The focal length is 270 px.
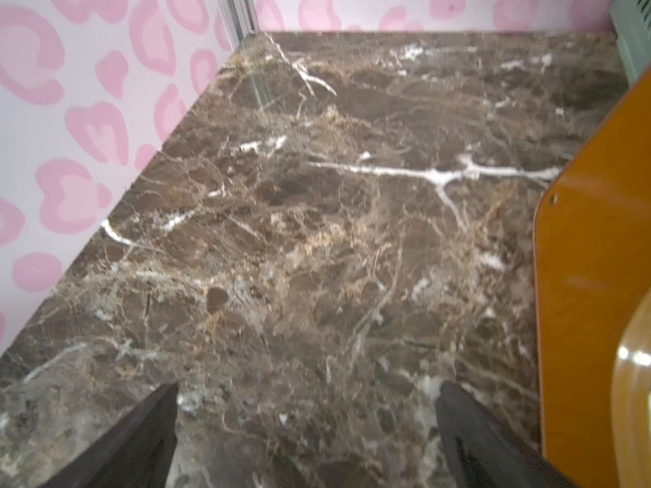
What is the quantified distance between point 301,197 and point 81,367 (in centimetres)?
18.3

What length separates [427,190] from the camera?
0.683ft

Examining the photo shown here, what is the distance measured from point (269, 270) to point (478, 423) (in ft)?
0.454

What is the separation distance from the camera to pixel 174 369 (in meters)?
0.160

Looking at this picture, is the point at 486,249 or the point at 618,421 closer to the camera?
the point at 618,421

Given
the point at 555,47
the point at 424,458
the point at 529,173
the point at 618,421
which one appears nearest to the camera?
the point at 618,421

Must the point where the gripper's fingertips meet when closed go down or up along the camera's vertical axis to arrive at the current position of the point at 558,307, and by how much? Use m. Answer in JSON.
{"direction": "up", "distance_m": 0.022}

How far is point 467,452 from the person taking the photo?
0.086 metres

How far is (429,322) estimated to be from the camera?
16.1 cm

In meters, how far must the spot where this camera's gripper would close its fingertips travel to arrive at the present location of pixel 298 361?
0.063

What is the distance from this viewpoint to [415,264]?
180 millimetres

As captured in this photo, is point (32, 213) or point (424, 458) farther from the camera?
point (32, 213)

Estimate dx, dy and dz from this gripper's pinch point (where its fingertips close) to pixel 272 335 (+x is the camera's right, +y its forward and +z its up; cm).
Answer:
(-2.6, 7.0, -0.2)

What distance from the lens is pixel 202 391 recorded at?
15.2 cm

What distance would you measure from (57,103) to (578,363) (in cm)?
39.7

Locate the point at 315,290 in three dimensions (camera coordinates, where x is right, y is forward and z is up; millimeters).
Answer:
(-7, 177, -28)

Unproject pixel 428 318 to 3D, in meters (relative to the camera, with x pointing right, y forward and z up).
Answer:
(0.059, 0.162, -0.040)

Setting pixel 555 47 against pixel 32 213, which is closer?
pixel 32 213

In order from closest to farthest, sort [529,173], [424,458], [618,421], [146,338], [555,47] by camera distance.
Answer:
[618,421], [424,458], [146,338], [529,173], [555,47]

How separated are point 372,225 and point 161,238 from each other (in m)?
0.166

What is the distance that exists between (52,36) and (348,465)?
37.2cm

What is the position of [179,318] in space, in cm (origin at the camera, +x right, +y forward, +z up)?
(-9.8, 17.5, -4.6)

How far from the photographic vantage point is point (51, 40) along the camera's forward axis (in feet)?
0.711

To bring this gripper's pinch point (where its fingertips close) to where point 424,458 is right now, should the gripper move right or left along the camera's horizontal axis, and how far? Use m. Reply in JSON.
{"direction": "right", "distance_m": 0.053}

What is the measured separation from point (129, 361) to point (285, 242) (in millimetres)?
122

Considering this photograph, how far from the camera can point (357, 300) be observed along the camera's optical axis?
0.171 meters

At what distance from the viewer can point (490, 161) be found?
0.216 metres
